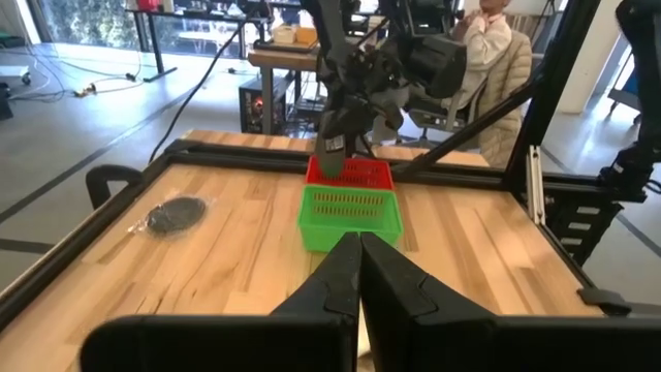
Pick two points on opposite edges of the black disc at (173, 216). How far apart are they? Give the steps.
True size ~ 9.3 cm
Endpoints: (147, 225), (204, 206)
Size in the image = sqrt((204 - 147)**2 + (225 - 206)**2) = 60 px
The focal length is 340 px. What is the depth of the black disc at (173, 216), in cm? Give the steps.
Distance from the camera = focal length * true size / size in the image = 340 * 9.3 / 60 = 52.7 cm
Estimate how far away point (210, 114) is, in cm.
318.9
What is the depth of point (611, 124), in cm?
372.7
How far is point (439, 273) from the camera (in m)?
0.486
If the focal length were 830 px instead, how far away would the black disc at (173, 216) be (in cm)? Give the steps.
Distance from the camera = focal length * true size / size in the image = 830 * 9.3 / 60 = 128.7 cm
